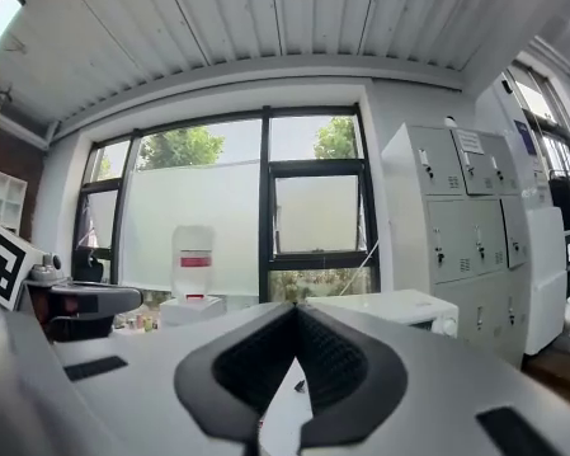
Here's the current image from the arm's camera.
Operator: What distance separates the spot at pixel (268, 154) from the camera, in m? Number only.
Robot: 1.65
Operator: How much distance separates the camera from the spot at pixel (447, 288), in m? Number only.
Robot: 0.76
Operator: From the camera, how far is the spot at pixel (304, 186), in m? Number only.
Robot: 1.73
